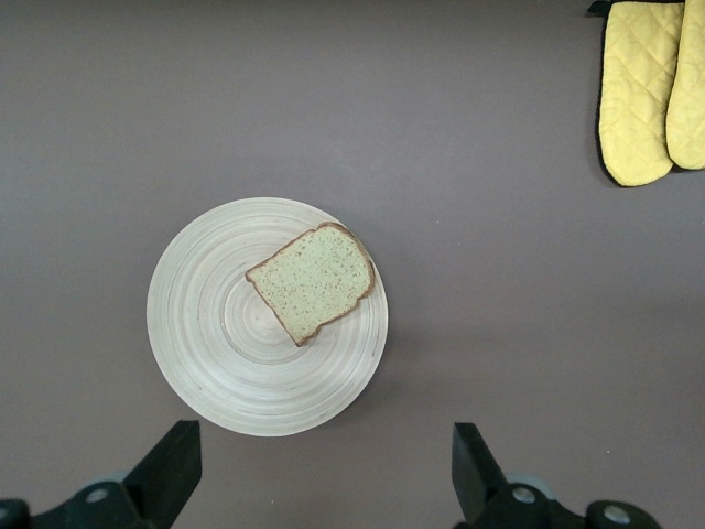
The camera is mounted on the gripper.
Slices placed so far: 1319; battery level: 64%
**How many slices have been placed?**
1319 slices have been placed so far.

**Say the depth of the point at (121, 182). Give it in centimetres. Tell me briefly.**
The camera is 55.6 cm from the point at (121, 182).

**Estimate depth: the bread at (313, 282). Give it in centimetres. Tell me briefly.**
That's 52.1 cm.

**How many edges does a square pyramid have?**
Eight edges

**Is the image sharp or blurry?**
Fairly sharp

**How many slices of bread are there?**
There is one slice of bread.

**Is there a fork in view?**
No, there's no fork in view.

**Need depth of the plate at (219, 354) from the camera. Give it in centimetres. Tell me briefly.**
55.9 cm.

